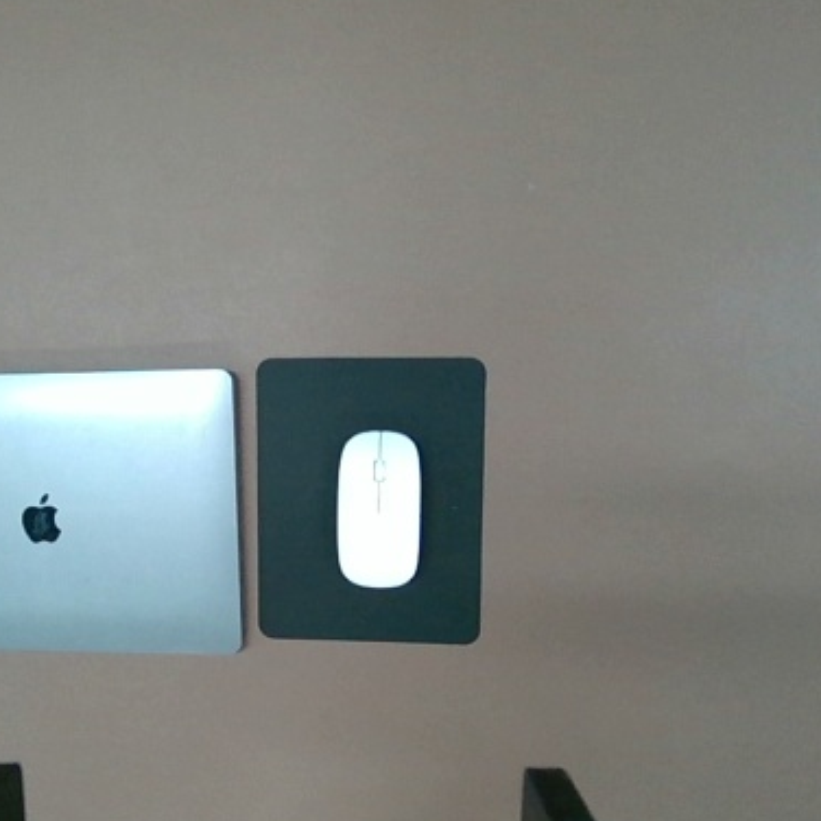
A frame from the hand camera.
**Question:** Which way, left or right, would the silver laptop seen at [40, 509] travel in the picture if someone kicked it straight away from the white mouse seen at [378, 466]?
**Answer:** left

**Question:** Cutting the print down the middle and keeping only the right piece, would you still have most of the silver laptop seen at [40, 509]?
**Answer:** no

